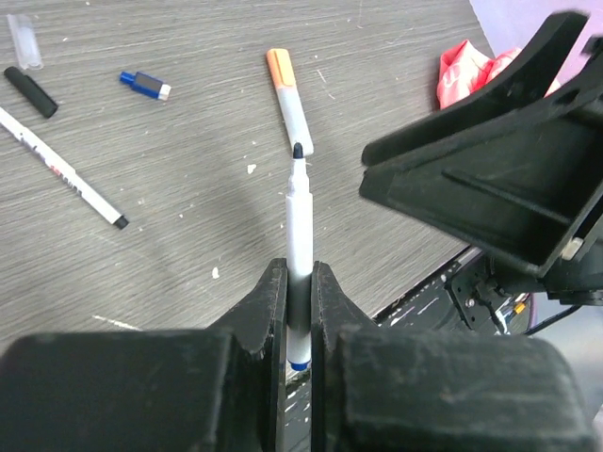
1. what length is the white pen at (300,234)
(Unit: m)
0.080
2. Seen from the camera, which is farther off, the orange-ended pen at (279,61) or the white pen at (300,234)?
orange-ended pen
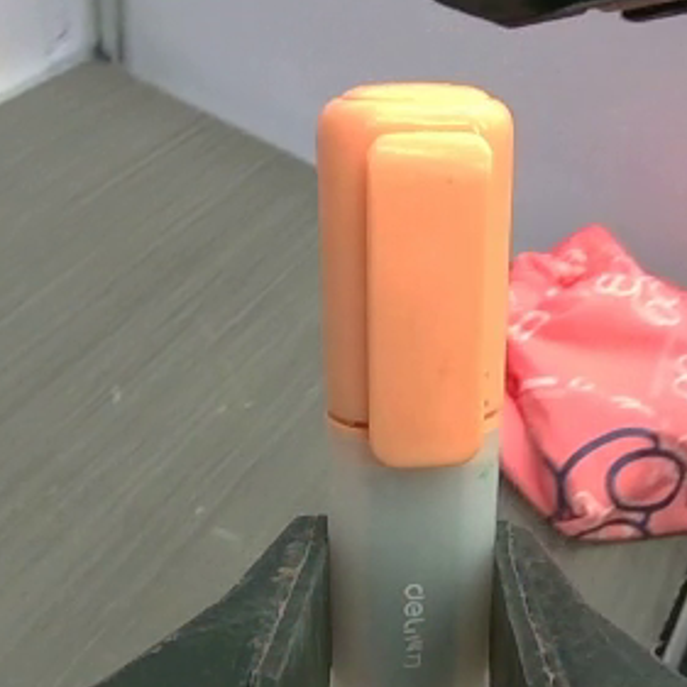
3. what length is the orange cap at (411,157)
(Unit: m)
0.046
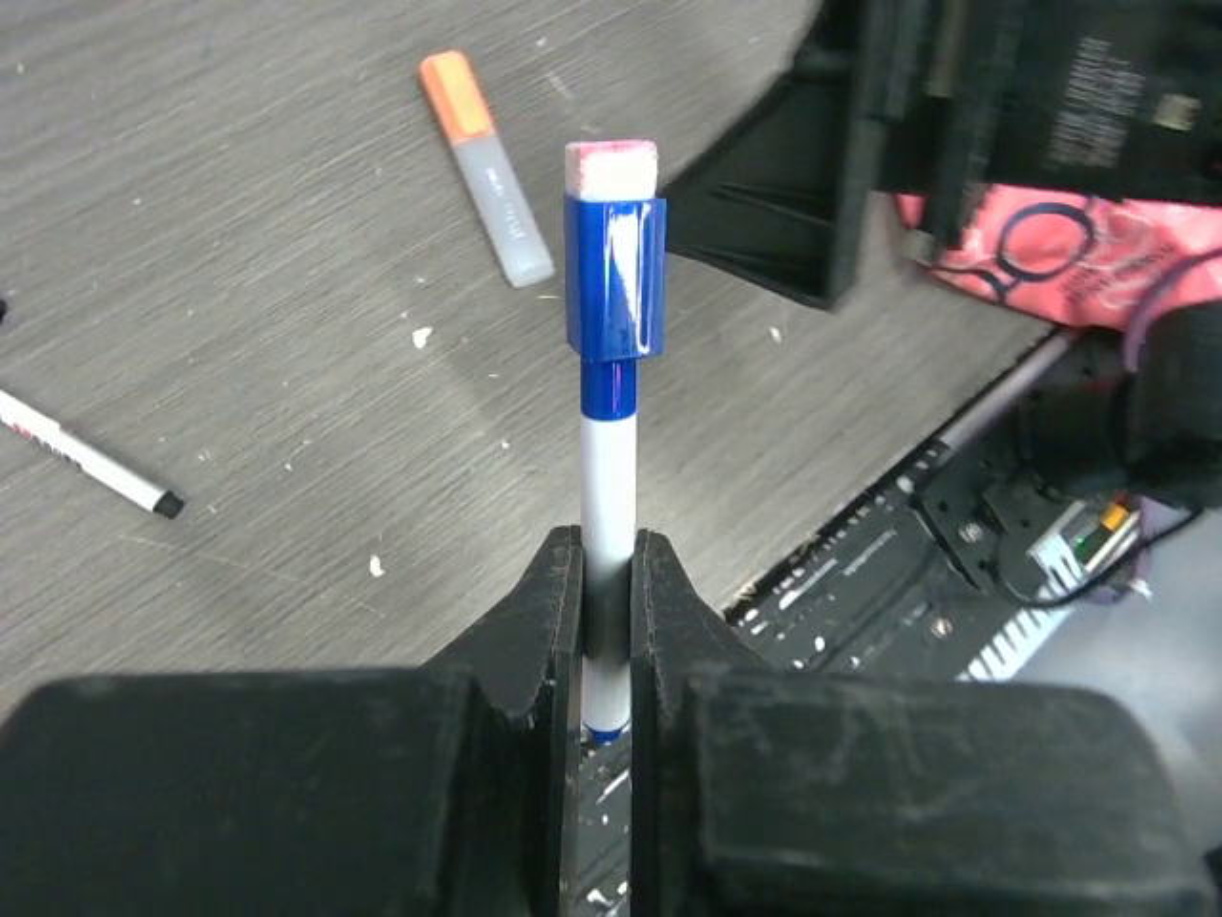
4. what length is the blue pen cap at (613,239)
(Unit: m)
0.021
